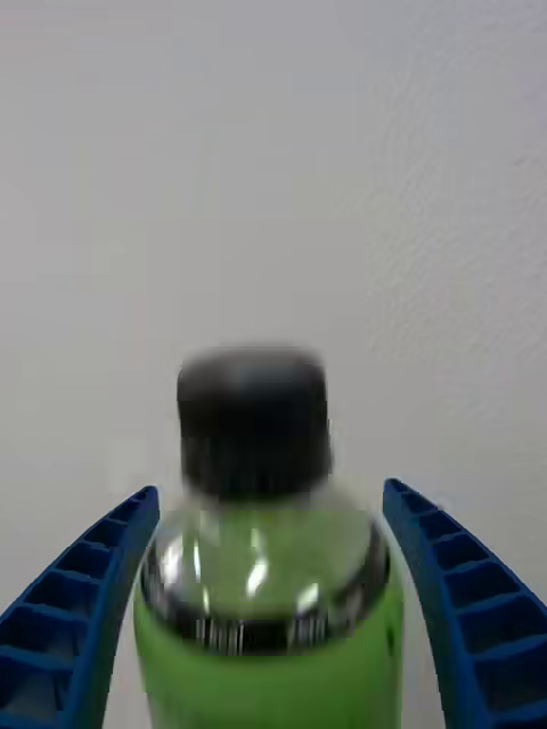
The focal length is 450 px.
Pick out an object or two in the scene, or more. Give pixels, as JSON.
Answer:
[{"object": "bottle", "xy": [267, 568]}]

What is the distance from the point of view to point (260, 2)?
23.3cm
